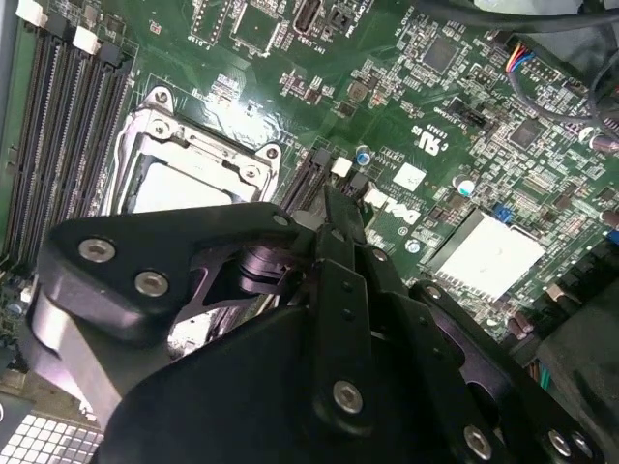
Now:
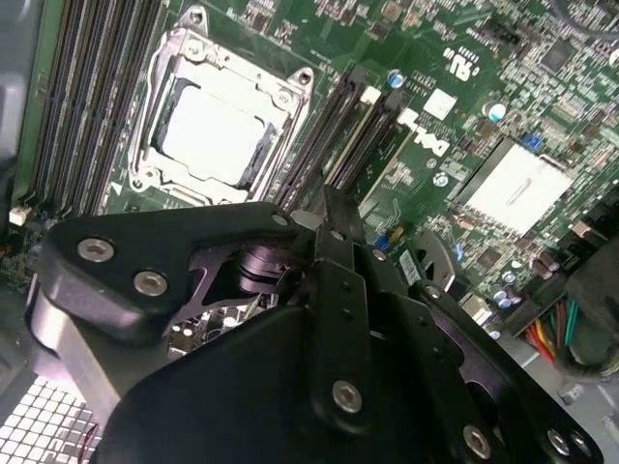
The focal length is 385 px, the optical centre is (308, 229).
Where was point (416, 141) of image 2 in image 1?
[387, 210]
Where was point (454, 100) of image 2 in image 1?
[423, 173]
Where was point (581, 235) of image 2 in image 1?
[555, 299]
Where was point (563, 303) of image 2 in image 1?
[536, 365]
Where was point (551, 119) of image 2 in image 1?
[522, 191]
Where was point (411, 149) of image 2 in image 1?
[382, 218]
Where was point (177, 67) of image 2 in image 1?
[143, 145]
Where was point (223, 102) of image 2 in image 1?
[191, 177]
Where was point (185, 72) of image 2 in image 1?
[151, 150]
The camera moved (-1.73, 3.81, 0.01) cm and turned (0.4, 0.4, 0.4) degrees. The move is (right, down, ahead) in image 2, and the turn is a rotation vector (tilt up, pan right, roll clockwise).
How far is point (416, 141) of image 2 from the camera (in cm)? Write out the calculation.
In image 1: (387, 210)
Lens distortion: small
With the camera's turn undone = (387, 210) rotated by (-0.4, -0.4, -0.4) degrees = (384, 212)
Shift in y = 212 − 141 = 71 px
Pixels from centre = 212 − 229 = -17 px
Depth = (focal length × move down − pixels from centre × move ahead) ÷ shift = (385 × 3.81 − (-17) × 0.01) ÷ 71 = (1466.85 − (-0.17)) ÷ 71 = 1467.02 ÷ 71 = 20.7 cm
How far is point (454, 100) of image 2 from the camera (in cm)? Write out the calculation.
In image 1: (423, 173)
Lens distortion: small
With the camera's turn undone = (423, 173) rotated by (-0.4, -0.4, -0.4) degrees = (420, 175)
Shift in y = 175 − 100 = 75 px
Pixels from centre = 175 − 229 = -54 px
Depth = (focal length × move down − pixels from centre × move ahead) ÷ shift = (385 × 3.81 − (-54) × 0.01) ÷ 75 = (1466.85 − (-0.54)) ÷ 75 = 1467.39 ÷ 75 = 19.6 cm
